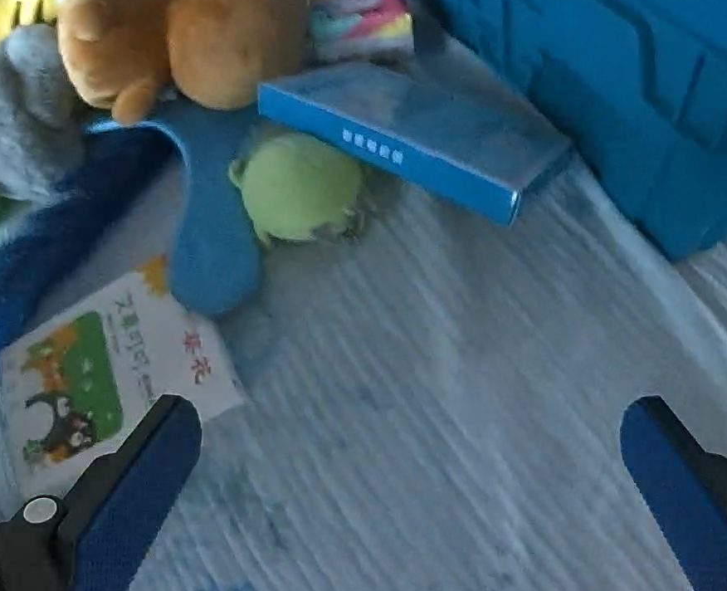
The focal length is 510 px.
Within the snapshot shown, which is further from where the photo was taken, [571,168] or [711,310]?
[571,168]

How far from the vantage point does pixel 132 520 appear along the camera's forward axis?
0.08m

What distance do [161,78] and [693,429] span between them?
374mm

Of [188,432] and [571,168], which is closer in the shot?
[188,432]

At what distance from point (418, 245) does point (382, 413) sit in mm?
96

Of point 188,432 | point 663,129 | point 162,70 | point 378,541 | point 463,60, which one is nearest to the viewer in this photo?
point 188,432

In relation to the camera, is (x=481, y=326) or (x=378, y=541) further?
(x=481, y=326)

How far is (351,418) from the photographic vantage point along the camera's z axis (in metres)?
0.24

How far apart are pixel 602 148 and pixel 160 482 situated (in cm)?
25.7

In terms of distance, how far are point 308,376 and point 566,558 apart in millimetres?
154

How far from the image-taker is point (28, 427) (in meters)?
0.26

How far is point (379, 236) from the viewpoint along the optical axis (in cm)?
28.8

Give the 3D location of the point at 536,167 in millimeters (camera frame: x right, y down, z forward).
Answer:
(86, -63, 240)

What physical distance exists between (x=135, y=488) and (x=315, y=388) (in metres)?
0.17

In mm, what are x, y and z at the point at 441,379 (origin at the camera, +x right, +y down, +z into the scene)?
(37, 41, 246)

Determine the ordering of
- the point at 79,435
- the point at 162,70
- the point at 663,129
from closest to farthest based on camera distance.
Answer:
the point at 663,129 → the point at 79,435 → the point at 162,70

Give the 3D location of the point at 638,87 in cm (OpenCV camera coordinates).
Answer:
(9.3, -7.0, 14.5)

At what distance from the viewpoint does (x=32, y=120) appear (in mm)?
302

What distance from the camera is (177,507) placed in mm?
237

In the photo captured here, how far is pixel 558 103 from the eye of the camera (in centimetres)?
26.9

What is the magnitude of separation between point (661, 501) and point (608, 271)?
19.2 cm

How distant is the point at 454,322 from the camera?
0.26m

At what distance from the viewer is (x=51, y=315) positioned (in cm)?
30.4
